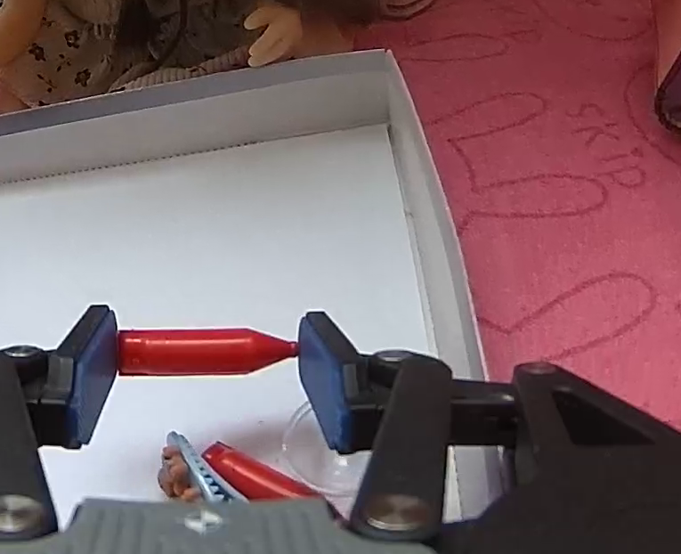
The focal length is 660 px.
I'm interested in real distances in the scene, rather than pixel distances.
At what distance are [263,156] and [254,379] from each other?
0.333 feet

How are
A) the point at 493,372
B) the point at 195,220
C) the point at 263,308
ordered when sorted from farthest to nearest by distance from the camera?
the point at 195,220 > the point at 263,308 > the point at 493,372

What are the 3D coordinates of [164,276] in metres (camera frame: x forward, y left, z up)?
(0.227, 0.061, 0.000)

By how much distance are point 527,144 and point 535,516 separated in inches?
8.30

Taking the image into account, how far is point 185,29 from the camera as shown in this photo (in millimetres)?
277

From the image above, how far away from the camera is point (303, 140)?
0.866ft

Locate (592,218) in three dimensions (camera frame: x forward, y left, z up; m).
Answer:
(0.224, -0.090, 0.017)

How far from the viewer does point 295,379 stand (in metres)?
0.197

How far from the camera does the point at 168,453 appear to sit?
17.1 cm

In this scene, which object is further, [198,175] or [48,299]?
[198,175]

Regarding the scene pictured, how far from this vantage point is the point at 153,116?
0.253 m

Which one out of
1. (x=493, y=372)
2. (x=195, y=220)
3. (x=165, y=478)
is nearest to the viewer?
(x=165, y=478)

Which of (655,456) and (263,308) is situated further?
(263,308)

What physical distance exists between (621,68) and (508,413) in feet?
0.773

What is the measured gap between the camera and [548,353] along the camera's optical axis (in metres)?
0.194

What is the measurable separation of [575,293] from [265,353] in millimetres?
111

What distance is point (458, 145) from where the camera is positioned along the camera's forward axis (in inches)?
10.16

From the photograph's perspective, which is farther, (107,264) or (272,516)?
(107,264)

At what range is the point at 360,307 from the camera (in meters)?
0.211

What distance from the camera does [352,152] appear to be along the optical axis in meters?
0.256

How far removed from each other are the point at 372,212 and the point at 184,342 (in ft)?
0.365

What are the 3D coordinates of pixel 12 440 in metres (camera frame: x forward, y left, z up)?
(0.070, 0.037, -0.020)

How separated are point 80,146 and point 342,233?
0.120 meters
